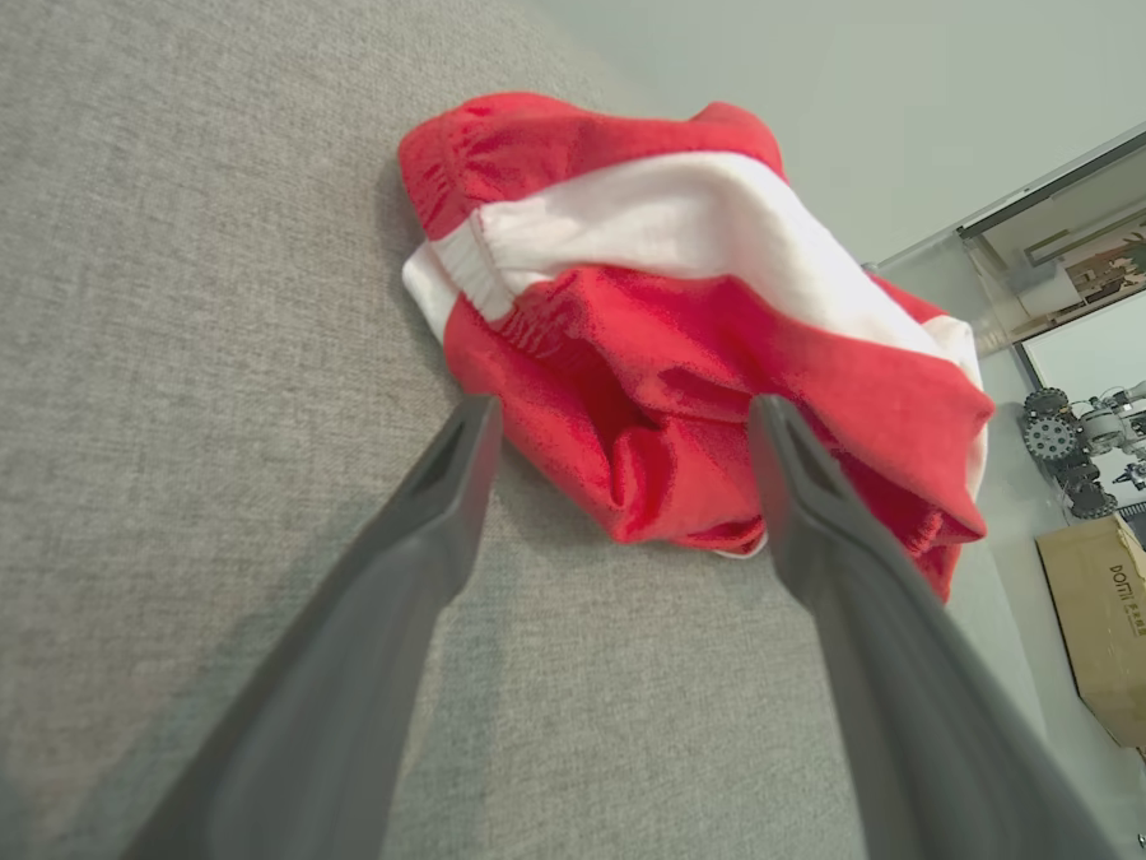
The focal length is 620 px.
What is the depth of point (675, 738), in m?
0.16
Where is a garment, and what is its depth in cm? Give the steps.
Position in the image: (637, 291)
Endpoints: (559, 484), (817, 223)
Apparent size = sqrt((817 - 559)^2 + (484 - 223)^2) = 367 px
True size ≈ 7.8 cm
Distance from the camera = focal length * true size / apparent size = 620 * 7.8 / 367 = 13.2 cm
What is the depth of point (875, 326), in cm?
13.7
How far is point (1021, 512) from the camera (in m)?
2.25
